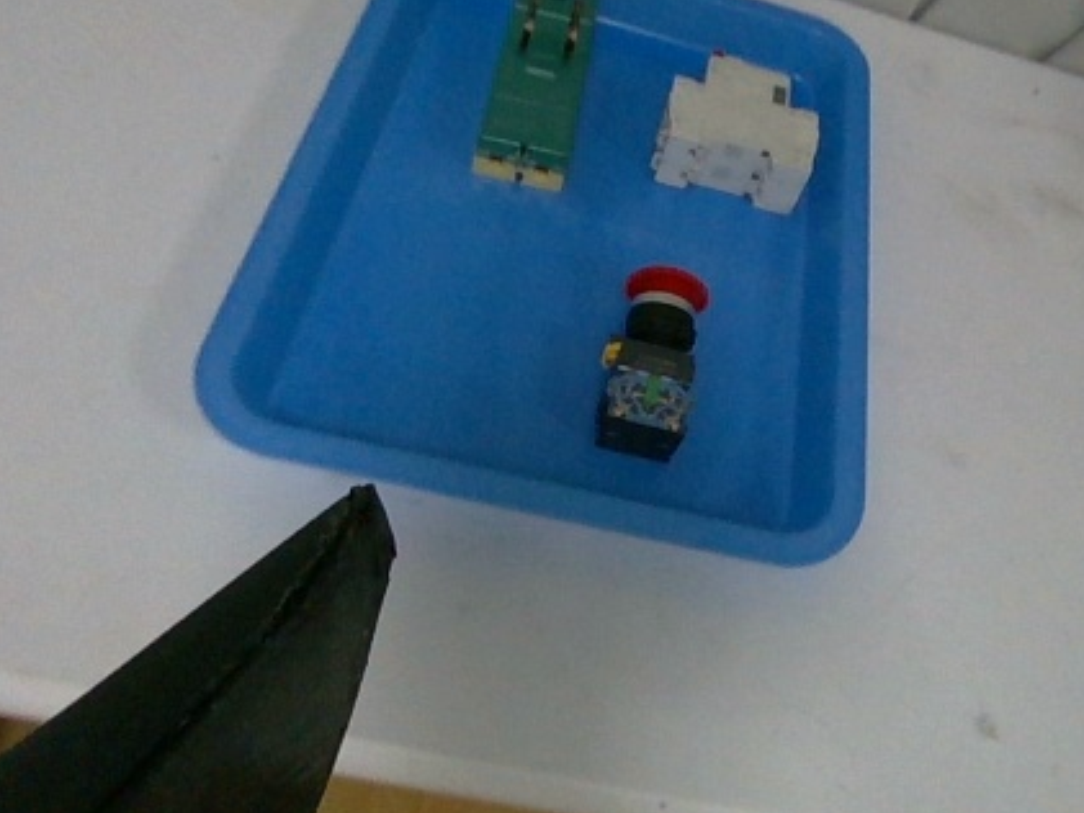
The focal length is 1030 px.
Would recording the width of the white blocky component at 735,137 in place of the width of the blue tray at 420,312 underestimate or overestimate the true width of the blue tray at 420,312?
underestimate
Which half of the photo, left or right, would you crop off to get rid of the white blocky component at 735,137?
right
